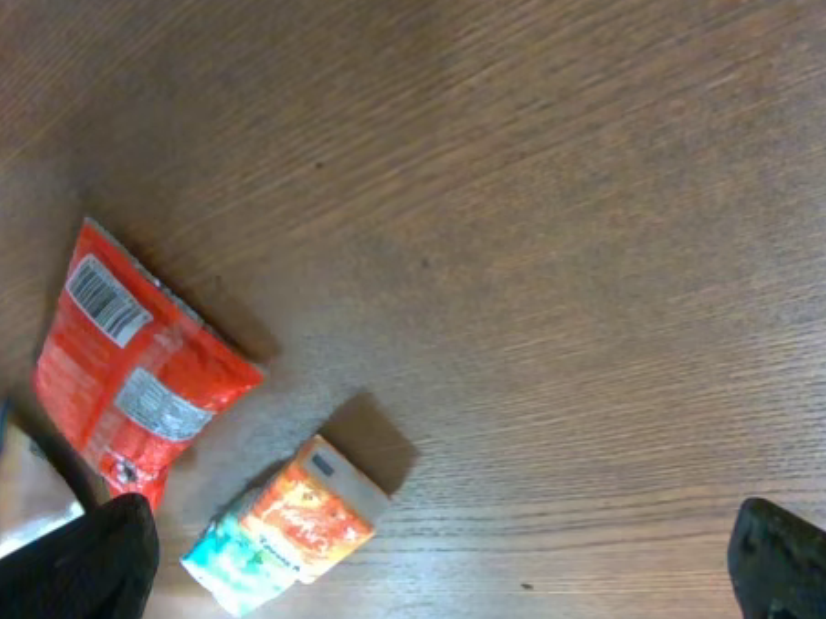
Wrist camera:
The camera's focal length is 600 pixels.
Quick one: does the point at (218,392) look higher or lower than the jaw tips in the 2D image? Higher
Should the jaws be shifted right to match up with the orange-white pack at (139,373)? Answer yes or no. No
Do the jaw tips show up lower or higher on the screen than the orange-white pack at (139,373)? Lower
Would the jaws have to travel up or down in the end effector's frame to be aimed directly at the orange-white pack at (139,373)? down
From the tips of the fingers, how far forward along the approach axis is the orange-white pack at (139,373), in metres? 0.171
